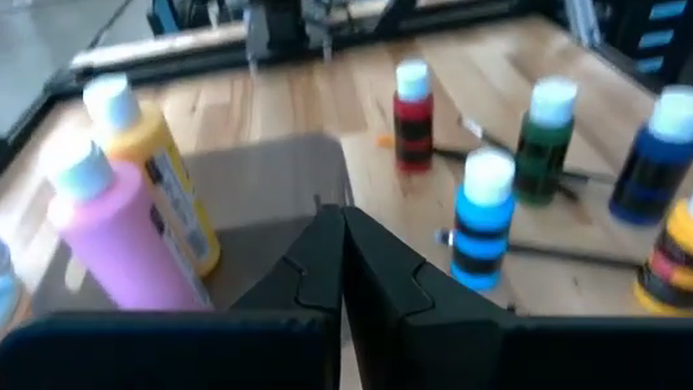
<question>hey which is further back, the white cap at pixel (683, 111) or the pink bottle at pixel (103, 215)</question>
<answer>The white cap</answer>
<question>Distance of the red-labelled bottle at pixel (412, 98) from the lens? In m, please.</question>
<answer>0.347m</answer>
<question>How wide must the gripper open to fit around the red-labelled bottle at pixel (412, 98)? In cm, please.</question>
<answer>3.1cm</answer>
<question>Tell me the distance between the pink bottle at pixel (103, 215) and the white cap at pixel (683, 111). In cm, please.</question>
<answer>33.7cm</answer>
